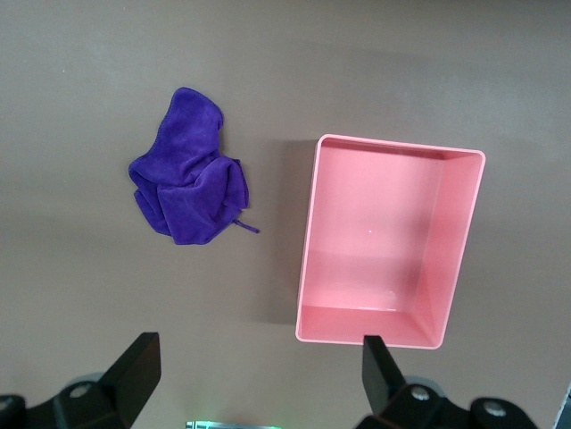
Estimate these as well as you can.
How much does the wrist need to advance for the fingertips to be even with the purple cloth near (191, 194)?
about 385 millimetres
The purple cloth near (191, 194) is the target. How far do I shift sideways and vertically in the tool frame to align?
136 millimetres left / 49 millimetres up
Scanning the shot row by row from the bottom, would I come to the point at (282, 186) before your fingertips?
no
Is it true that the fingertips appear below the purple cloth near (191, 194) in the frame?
yes
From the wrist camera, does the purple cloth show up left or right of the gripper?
left
